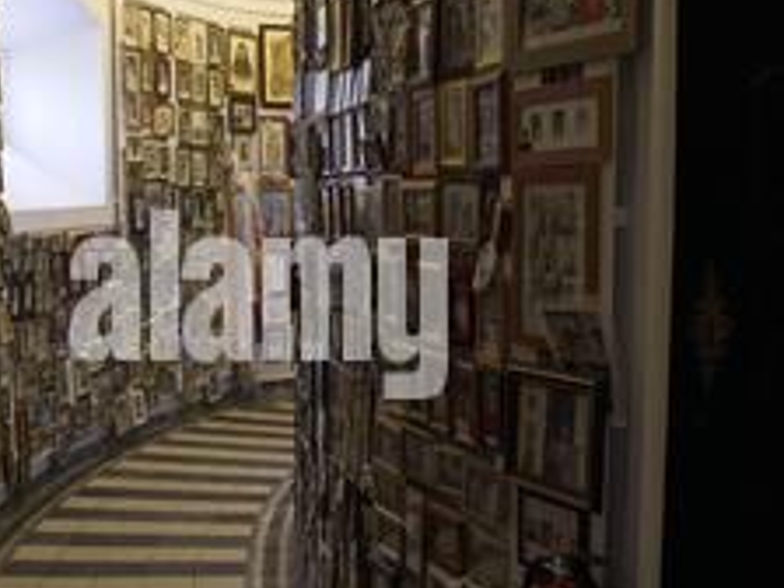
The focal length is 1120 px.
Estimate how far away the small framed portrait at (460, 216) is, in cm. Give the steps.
Edges: (460, 180), (460, 244)
Actual size ≈ 14.6 cm
Size in the image = 244 - 180 = 64 px
Distance from the camera = focal length · actual size / size in the image = 1120 · 14.6 / 64 = 255.5 cm
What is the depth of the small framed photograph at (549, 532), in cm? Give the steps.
Edges: (526, 492), (527, 565)
Actual size ≈ 14.5 cm
Size in the image = √((527 - 526)² + (565 - 492)²) = 73 px
Distance from the camera = focal length · actual size / size in the image = 1120 · 14.5 / 73 = 222.5 cm
